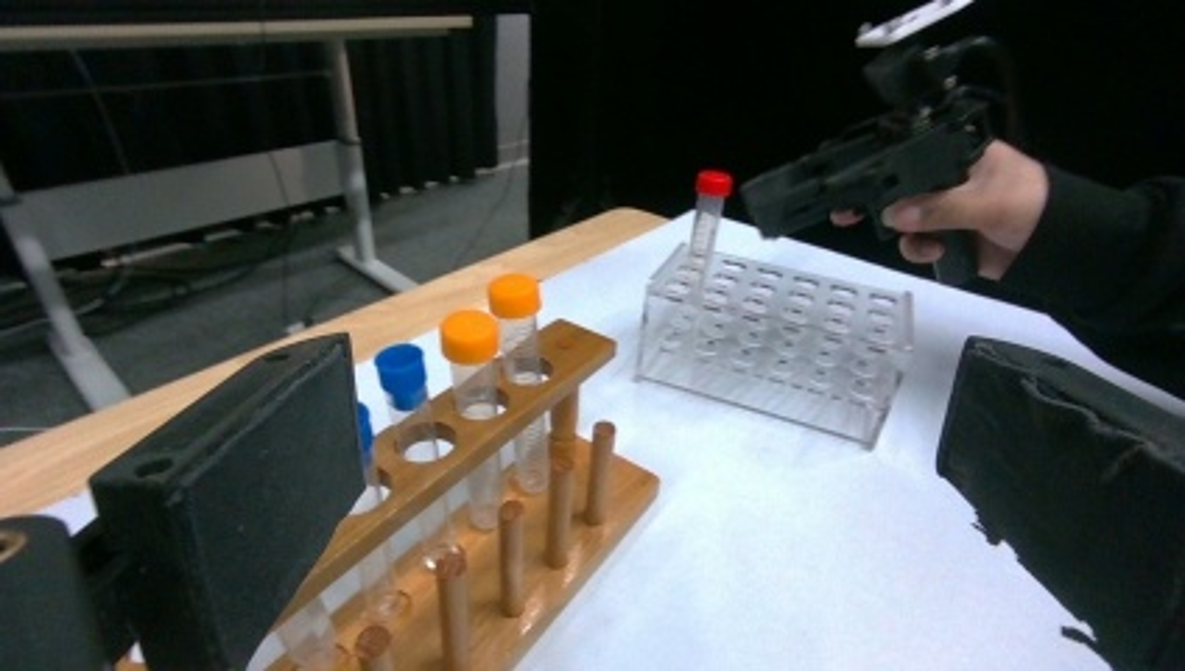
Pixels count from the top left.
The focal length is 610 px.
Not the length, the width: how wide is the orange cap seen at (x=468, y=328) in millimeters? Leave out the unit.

19

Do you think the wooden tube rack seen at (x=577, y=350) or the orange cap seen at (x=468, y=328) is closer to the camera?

orange cap

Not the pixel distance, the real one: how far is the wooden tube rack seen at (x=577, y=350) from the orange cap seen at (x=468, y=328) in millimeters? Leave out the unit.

75

